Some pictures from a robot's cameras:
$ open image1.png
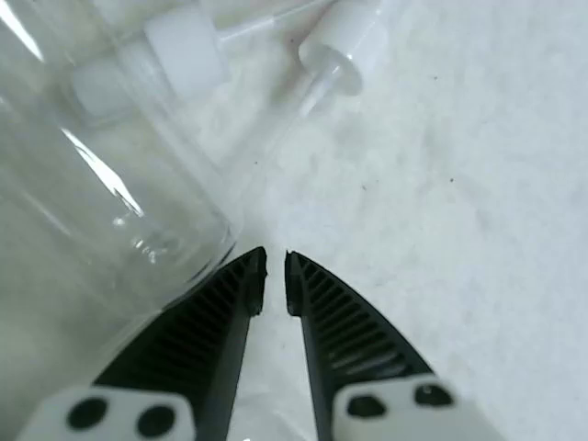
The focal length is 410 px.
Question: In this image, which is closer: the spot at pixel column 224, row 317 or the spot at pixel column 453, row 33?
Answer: spot at pixel column 224, row 317

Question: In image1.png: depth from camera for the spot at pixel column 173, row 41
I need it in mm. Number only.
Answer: 134

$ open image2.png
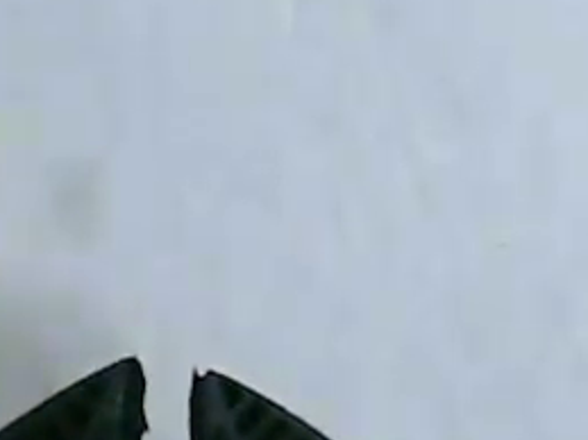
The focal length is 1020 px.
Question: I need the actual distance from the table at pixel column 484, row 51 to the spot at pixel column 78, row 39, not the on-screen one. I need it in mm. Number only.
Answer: 72

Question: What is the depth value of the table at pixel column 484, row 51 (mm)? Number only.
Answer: 181

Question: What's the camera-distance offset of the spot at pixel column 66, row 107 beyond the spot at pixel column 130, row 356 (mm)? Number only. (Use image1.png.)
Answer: 49

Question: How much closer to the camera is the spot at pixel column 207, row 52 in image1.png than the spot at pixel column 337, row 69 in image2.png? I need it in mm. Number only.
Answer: 44

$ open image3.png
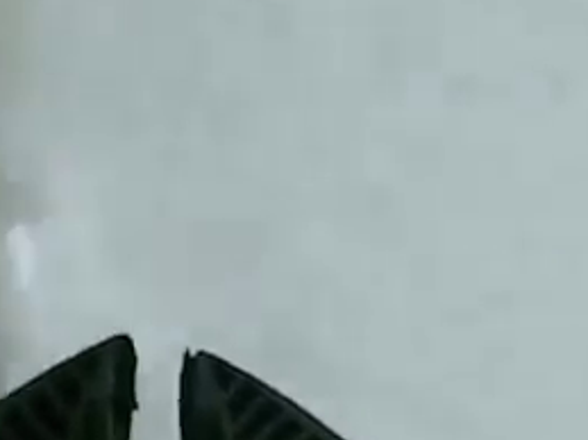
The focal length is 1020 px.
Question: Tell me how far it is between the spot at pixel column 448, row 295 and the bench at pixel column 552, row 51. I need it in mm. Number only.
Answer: 46

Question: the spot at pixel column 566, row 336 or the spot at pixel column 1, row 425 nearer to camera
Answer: spot at pixel column 1, row 425

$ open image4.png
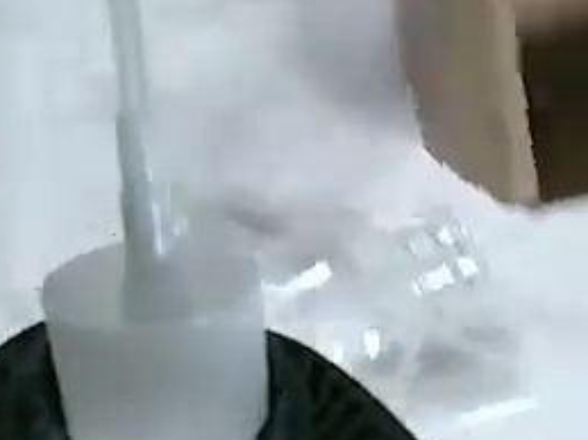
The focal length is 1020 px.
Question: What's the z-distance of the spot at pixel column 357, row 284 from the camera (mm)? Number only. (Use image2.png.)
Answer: 173

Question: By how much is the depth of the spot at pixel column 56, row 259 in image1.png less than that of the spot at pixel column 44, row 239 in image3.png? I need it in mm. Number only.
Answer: 46

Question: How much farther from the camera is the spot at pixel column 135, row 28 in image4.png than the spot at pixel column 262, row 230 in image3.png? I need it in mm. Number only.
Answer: 49

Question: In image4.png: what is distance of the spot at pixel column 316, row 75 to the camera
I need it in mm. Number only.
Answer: 245

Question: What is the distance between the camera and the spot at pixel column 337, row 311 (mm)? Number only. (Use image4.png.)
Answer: 261

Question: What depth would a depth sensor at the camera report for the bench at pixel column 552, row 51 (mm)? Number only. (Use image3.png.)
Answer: 173

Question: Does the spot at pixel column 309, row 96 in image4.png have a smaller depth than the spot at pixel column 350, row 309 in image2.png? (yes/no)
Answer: no

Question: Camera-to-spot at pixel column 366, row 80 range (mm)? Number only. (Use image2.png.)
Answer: 180

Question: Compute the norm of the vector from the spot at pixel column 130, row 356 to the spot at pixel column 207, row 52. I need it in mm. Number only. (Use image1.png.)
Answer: 98

